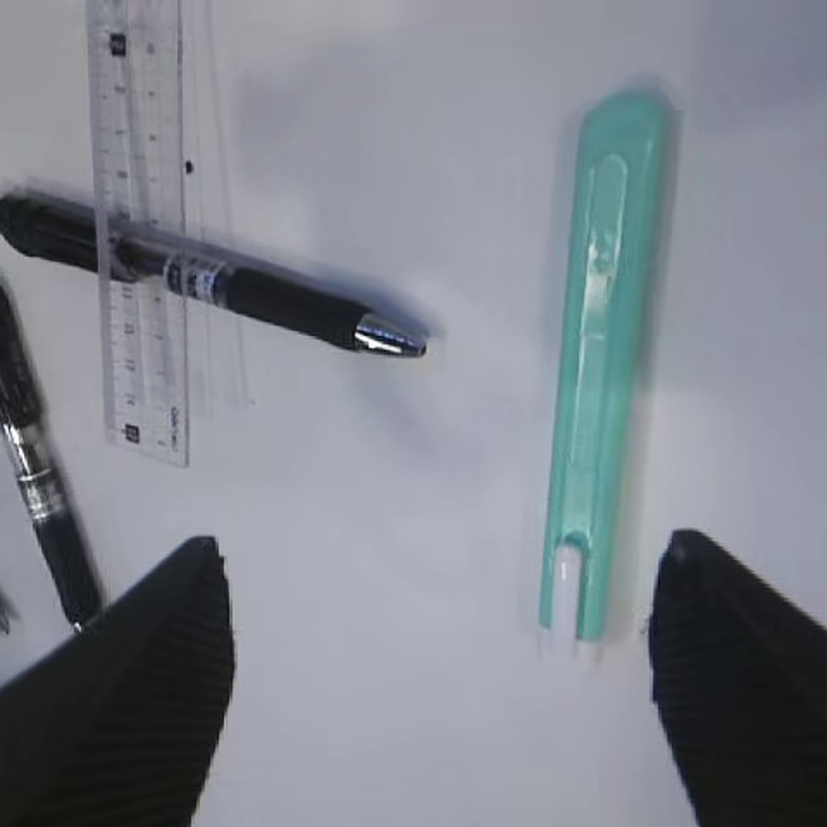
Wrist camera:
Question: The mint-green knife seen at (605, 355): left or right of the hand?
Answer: right

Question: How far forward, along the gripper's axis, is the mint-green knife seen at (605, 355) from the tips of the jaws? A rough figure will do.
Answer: about 0.06 m

